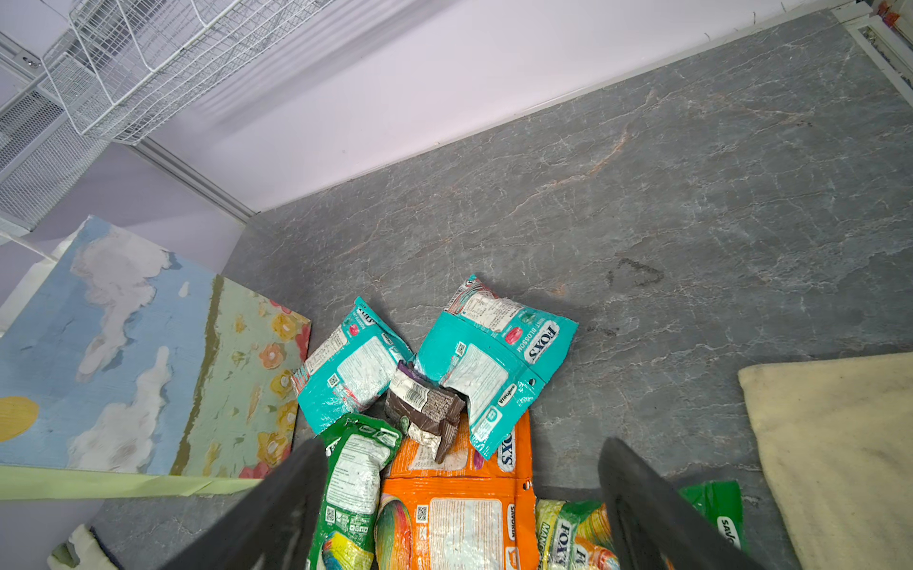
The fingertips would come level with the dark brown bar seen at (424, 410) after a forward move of 6.1 in.
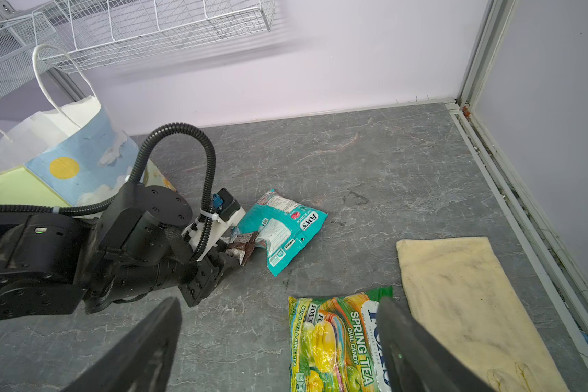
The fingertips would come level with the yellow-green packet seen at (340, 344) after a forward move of 4.3 in.
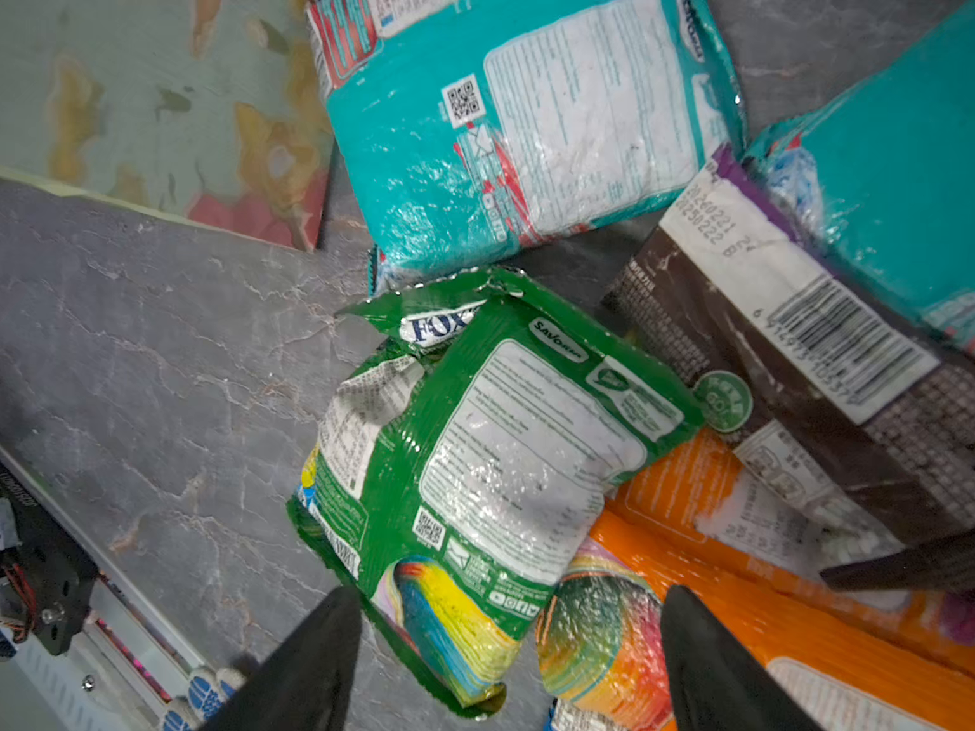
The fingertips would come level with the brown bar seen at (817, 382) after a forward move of 1.1 in.
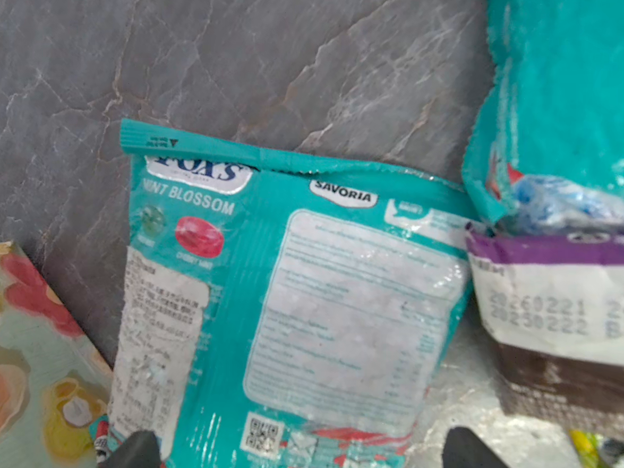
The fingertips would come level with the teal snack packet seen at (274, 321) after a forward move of 1.2 in.
